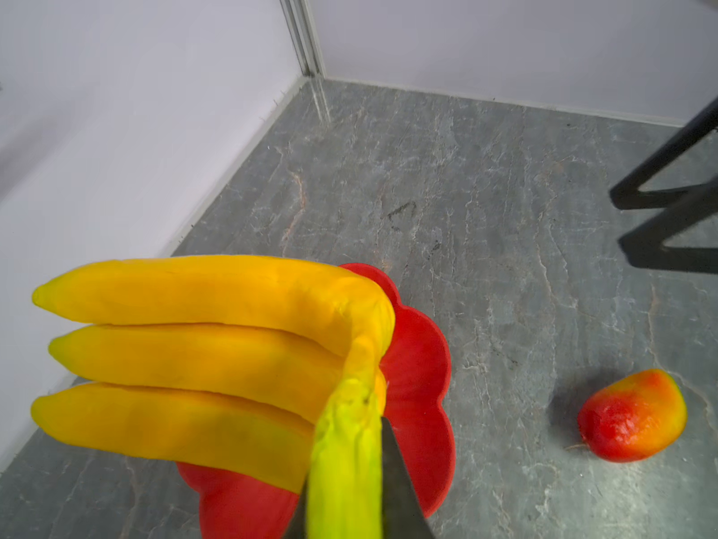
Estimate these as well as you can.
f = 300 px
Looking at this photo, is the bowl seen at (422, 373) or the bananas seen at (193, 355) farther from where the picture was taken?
the bowl

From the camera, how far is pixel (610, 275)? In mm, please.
322 mm

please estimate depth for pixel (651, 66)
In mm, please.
371 mm

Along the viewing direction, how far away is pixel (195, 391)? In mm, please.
147 mm

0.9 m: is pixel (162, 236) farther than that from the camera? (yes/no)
no

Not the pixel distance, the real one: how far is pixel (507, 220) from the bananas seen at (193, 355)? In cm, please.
35.6 cm

